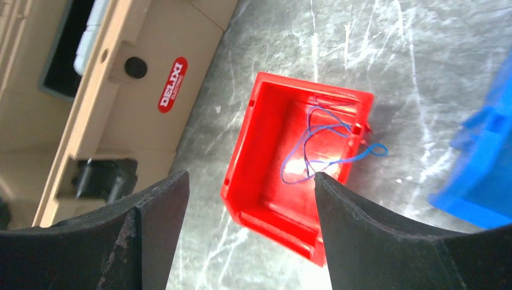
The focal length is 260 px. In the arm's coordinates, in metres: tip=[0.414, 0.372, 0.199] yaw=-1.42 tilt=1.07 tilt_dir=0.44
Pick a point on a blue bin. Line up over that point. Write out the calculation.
Blue bin: at (488, 137)
Spot straight below the gripper: (331, 177)
Gap right in the picture ~ 0.125 m
Gap up in the picture ~ 0.024 m
Picture right, in the arm's axes = (cos(yaw), sin(yaw)) = (cos(-1.42), sin(-1.42)) = (0.150, -0.989)
Picture up, in the arm's axes = (-sin(yaw), cos(yaw)) = (0.989, 0.150)
Move = gap right * picture right + gap up * picture up = 0.125 * (0.150, -0.989) + 0.024 * (0.989, 0.150) = (0.042, -0.120) m
New position = tip + move = (0.414, 0.372) + (0.042, -0.120) = (0.456, 0.252) m
Distance to move = sqrt(0.042**2 + (-0.120)**2) = 0.127 m
Lined up to begin with (within 0.02 m)? 0.127 >= 0.02, so no
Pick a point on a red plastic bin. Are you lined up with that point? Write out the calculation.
Red plastic bin: at (271, 205)
Spot straight below the gripper: (331, 177)
Gap right in the picture ~ -0.078 m
Gap up in the picture ~ -0.036 m
Picture right, in the arm's axes = (cos(yaw), sin(yaw)) = (cos(-1.42), sin(-1.42)) = (0.150, -0.989)
Picture up, in the arm's axes = (-sin(yaw), cos(yaw)) = (0.989, 0.150)
Move = gap right * picture right + gap up * picture up = -0.078 * (0.150, -0.989) + (-0.036) * (0.989, 0.150) = (-0.047, 0.072) m
New position = tip + move = (0.414, 0.372) + (-0.047, 0.072) = (0.367, 0.444) m
Distance to move = sqrt((-0.047)**2 + 0.072**2) = 0.086 m
Lined up (within 0.02 m)? 0.086 >= 0.02, so no
